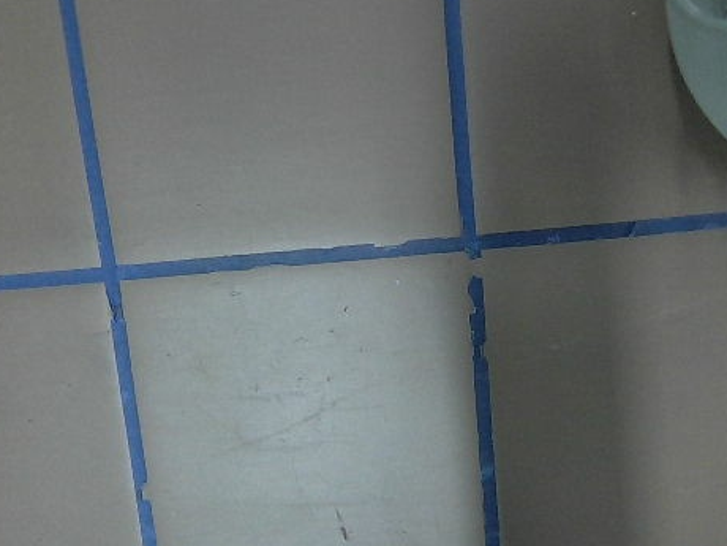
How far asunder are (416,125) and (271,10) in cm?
11.1

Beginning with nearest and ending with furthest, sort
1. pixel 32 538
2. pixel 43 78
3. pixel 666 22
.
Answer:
pixel 666 22 < pixel 43 78 < pixel 32 538

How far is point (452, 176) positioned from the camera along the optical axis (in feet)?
1.513

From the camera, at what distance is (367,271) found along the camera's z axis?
473 mm

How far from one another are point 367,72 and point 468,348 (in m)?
0.184

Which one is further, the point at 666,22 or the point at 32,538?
the point at 32,538

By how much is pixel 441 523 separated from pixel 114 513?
225mm

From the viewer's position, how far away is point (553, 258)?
46.4 cm

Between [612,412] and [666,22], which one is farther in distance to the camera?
[612,412]

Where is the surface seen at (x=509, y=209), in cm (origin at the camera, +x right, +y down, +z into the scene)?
(9.2, -4.0, 46.2)

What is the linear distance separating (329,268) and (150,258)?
116 millimetres

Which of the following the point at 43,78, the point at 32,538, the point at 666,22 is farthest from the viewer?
the point at 32,538

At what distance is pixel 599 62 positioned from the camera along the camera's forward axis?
444 mm

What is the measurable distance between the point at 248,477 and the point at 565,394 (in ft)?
0.715

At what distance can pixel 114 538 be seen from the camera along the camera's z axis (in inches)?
20.17

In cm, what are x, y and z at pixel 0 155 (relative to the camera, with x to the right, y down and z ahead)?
(-22.9, -7.4, 48.1)

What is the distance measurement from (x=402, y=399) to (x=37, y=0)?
1.096ft

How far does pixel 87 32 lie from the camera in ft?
1.524

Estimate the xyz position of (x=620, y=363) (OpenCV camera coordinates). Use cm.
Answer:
(16.6, 5.8, 46.9)

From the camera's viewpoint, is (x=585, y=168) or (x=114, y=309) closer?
(x=585, y=168)

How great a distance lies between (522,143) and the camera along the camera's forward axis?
455 millimetres

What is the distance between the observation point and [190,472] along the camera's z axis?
1.643 feet

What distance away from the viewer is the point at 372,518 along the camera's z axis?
0.495 m
